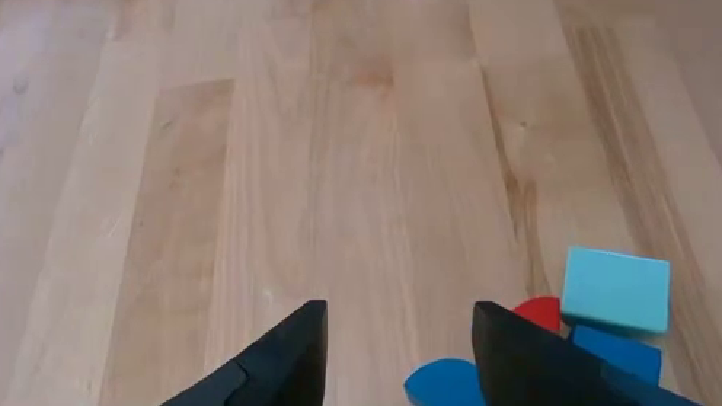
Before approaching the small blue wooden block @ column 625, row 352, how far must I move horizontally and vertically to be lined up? Right by 8.2 cm; down by 3.4 cm.
